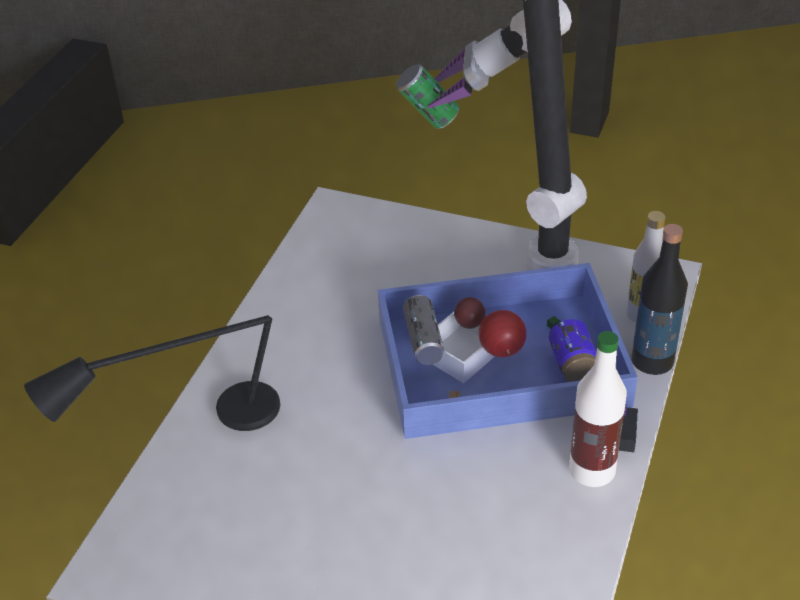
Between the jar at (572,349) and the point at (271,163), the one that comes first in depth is the jar at (572,349).
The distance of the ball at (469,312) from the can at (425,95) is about 46 centimetres.
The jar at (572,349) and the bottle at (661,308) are 17 centimetres apart.
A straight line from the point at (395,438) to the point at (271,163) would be 233 centimetres long.
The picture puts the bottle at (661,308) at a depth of 203 centimetres.
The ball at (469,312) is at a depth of 214 centimetres.
